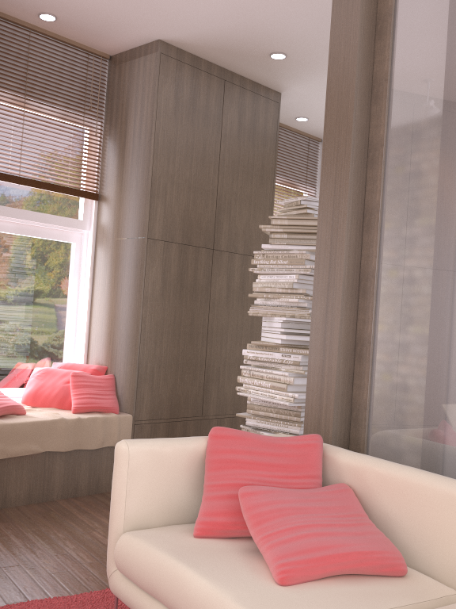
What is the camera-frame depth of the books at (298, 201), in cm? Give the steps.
Opposite edges: (278, 202), (318, 202)
True size across the view: about 26.0 cm
Size in pixels = 318 - 278 = 40 px
Focal length: about 700 px
Depth = focal length * true size / size in pixels = 700 * 26.0 / 40 = 455.0 cm
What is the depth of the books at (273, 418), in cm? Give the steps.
Opposite edges: (251, 416), (303, 421)
True size across the view: about 33.6 cm
Size in pixels = sqrt((303 - 251)^2 + (421 - 416)^2) = 52 px
Depth = focal length * true size / size in pixels = 700 * 33.6 / 52 = 452.3 cm
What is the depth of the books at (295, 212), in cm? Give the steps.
Opposite edges: (273, 214), (317, 214)
True size across the view: about 29.1 cm
Size in pixels = 317 - 273 = 44 px
Depth = focal length * true size / size in pixels = 700 * 29.1 / 44 = 463.0 cm
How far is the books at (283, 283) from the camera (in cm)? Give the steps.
Opposite edges: (254, 282), (312, 284)
True size across the view: about 38.5 cm
Size in pixels = sqrt((312 - 254)^2 + (284 - 282)^2) = 58 px
Depth = focal length * true size / size in pixels = 700 * 38.5 / 58 = 464.7 cm
